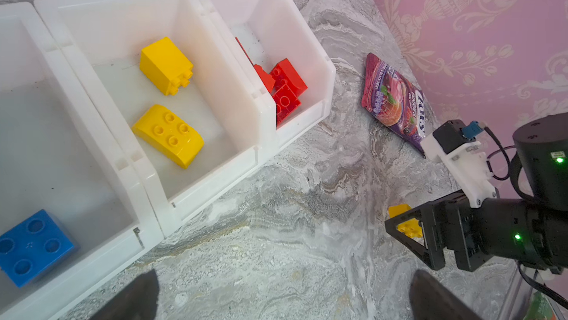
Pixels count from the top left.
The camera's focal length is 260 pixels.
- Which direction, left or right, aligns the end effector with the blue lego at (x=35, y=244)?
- left
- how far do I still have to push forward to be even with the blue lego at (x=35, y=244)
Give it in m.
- 0.062 m
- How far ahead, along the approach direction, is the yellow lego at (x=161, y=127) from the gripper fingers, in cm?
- 16.5 cm
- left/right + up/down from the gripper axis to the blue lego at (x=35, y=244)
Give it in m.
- left by 0.160 m, then down by 0.047 m
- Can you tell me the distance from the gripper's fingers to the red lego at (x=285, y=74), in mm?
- 275 mm
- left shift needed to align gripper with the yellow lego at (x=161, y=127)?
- yes
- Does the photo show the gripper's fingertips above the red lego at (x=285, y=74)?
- no
